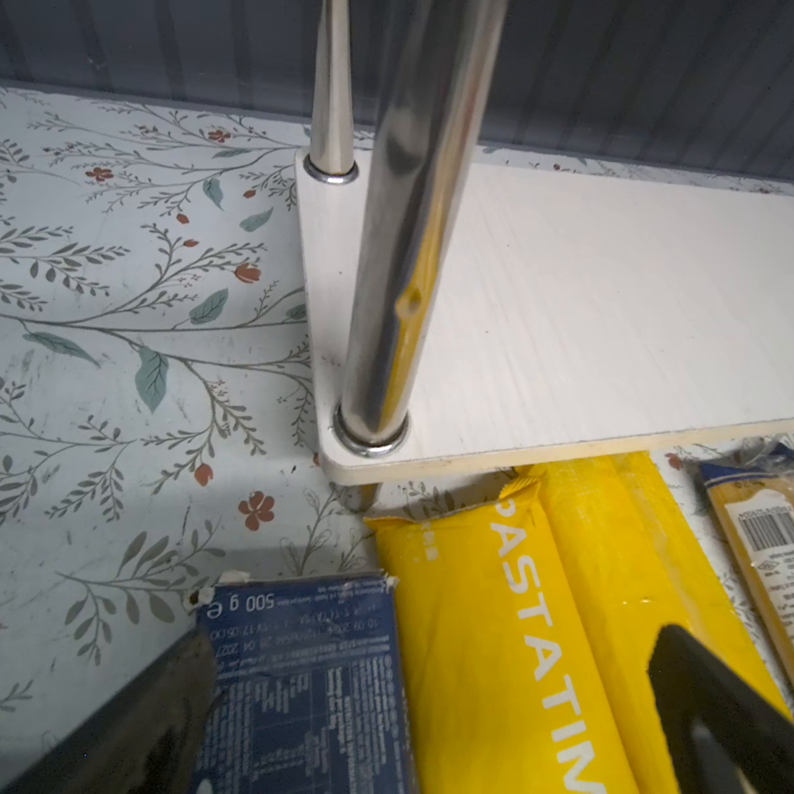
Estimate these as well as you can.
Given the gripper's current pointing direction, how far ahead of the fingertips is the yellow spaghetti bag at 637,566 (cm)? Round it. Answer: 9 cm
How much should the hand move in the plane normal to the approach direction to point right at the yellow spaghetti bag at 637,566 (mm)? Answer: Right 96 mm, down 73 mm
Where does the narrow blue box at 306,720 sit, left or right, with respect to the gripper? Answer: Left
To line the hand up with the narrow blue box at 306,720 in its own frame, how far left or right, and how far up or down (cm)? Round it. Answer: Left 4 cm, down 7 cm
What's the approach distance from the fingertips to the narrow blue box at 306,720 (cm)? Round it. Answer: 2 cm
